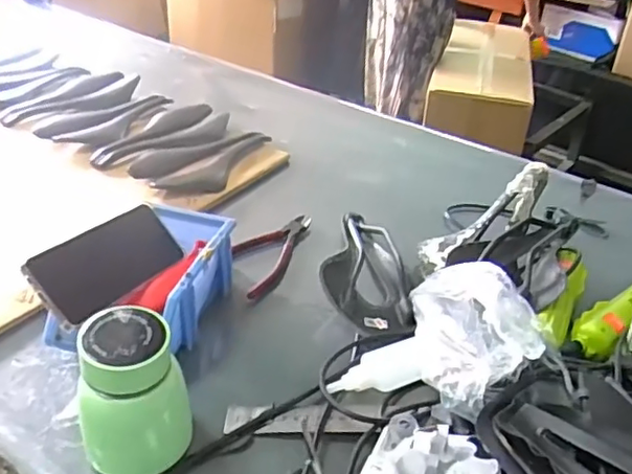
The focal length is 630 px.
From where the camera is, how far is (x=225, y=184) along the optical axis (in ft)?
2.826

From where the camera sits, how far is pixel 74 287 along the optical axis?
0.581 meters

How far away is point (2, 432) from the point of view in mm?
529

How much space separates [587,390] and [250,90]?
0.945 m

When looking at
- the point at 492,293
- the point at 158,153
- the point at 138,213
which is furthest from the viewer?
the point at 158,153

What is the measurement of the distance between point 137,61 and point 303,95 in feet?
1.154

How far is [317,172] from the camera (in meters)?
0.954

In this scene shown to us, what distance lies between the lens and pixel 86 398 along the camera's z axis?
457 mm

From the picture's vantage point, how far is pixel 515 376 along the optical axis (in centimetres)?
51.8

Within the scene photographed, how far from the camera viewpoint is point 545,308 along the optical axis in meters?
0.617

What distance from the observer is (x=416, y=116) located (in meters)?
2.082

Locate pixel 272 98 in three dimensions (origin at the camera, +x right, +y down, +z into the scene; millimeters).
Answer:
(-85, -272, 1236)

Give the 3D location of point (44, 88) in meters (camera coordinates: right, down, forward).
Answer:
(-0.469, -0.257, 1.102)

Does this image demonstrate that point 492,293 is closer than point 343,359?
Yes

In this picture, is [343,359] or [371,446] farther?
[343,359]

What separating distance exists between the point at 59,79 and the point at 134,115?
0.210 meters

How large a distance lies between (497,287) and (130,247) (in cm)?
36.6

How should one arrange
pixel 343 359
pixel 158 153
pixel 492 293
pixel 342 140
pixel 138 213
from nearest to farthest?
pixel 492 293 < pixel 343 359 < pixel 138 213 < pixel 158 153 < pixel 342 140

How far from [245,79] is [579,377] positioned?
1.002 meters

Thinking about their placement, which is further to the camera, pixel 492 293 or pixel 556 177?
pixel 556 177

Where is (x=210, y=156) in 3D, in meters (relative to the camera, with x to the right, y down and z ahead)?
(-0.152, -0.117, 0.914)

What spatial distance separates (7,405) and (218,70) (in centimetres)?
94.6

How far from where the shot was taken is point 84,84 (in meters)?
1.120
